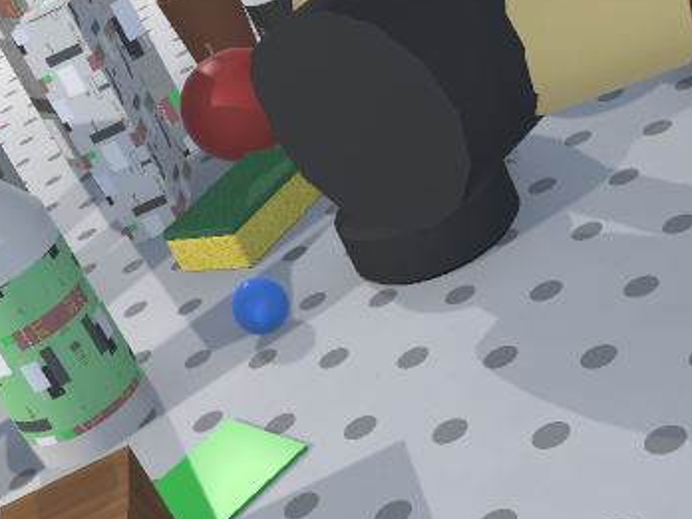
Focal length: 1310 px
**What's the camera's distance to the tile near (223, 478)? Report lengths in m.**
0.585 m.

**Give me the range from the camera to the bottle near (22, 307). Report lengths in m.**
0.623 m.

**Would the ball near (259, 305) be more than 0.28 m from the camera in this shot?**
Yes.

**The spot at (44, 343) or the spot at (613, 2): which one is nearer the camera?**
The spot at (613, 2).

